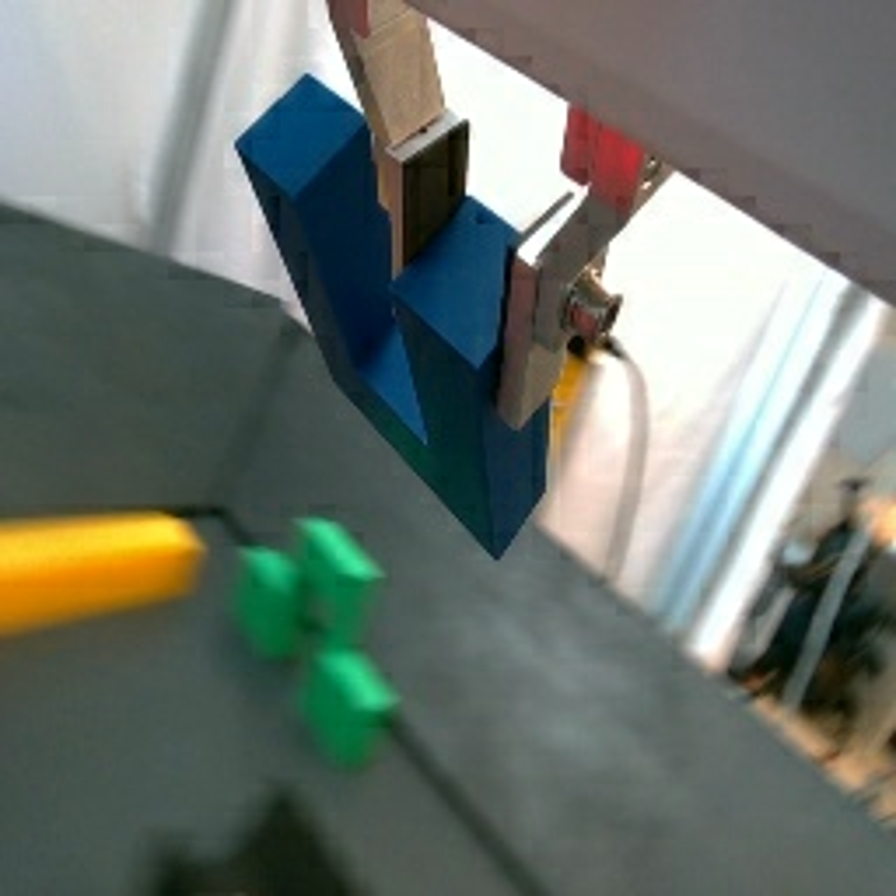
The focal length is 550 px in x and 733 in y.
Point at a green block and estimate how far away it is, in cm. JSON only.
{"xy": [348, 705], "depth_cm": 41.2}
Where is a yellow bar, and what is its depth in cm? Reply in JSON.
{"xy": [50, 572], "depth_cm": 36.9}
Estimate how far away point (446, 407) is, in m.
0.15
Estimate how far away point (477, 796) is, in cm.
44.1
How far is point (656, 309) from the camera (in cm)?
58.8
